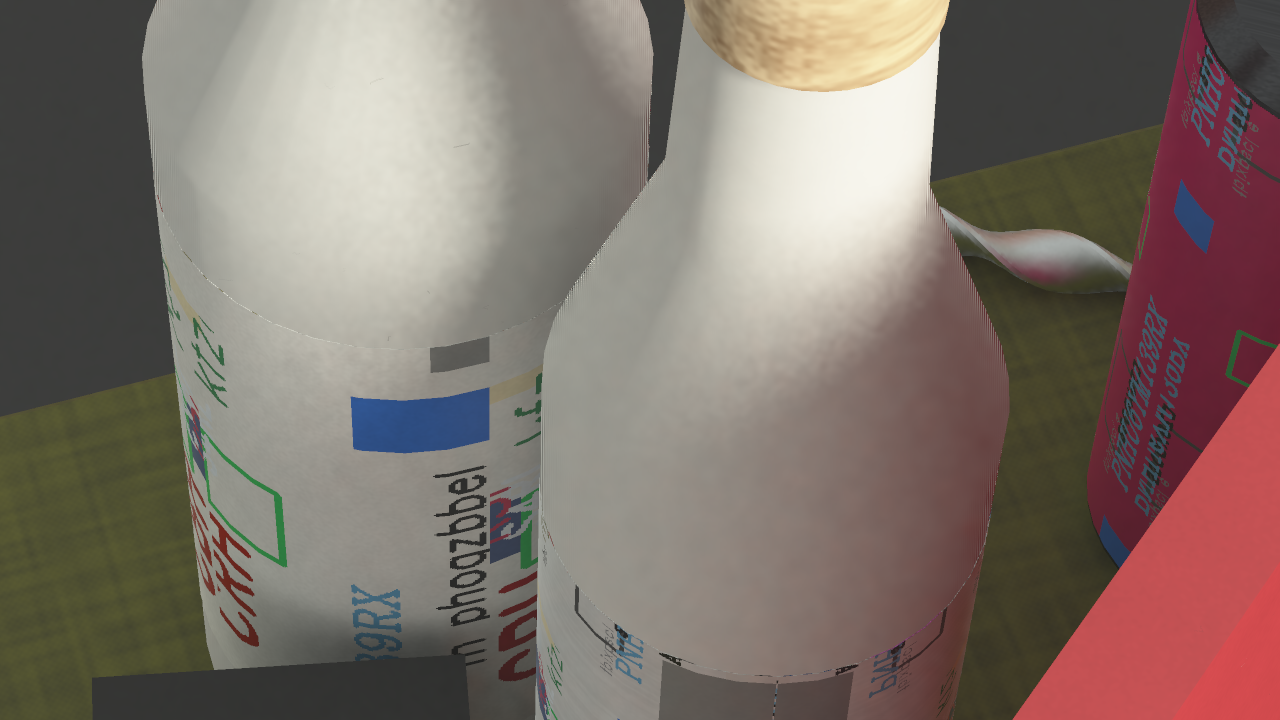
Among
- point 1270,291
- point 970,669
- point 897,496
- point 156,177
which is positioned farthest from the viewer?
point 970,669

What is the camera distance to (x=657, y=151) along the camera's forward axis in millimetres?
1746

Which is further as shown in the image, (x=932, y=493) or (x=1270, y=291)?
(x=1270, y=291)

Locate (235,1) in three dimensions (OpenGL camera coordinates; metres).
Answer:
(-0.052, 0.046, -0.502)

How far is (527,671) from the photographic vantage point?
0.600 m

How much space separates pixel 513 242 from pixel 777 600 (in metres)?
0.061

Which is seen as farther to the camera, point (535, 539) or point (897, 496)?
point (535, 539)

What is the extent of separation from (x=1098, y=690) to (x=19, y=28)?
4.751ft

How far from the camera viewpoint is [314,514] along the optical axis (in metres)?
0.559

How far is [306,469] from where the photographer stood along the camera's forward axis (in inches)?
21.65

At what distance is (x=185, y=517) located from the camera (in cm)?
64.9

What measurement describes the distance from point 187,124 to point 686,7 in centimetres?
10.0

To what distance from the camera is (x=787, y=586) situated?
483 mm

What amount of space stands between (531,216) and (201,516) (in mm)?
106

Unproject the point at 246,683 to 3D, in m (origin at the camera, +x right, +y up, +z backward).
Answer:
(-0.057, -0.047, -0.568)

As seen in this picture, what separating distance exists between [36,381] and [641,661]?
1.184m

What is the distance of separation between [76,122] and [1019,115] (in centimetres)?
42.4

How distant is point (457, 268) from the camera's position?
51.0cm

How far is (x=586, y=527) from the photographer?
494mm

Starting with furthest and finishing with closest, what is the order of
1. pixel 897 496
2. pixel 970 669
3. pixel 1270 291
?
pixel 970 669, pixel 1270 291, pixel 897 496

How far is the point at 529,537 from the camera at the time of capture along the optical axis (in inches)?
22.42

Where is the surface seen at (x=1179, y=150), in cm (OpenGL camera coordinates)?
(7.8, 3.0, -56.7)

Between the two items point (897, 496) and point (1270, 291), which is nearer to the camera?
point (897, 496)
